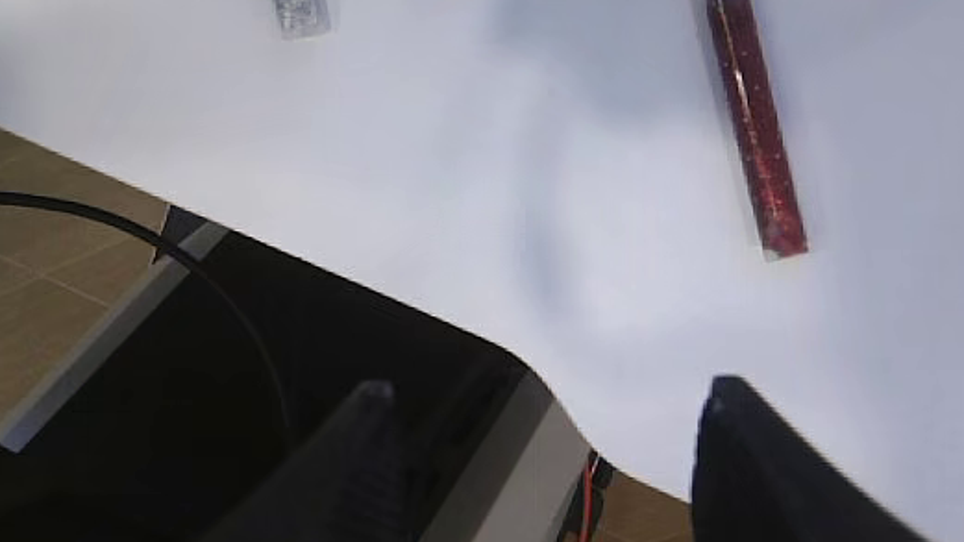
> How far ahead along the tool axis is the red glue pen from the TCP?
Around 0.178 m forward.
> For the red glue pen, what's the left/right correction for the gripper?
From here, 0.066 m to the right.
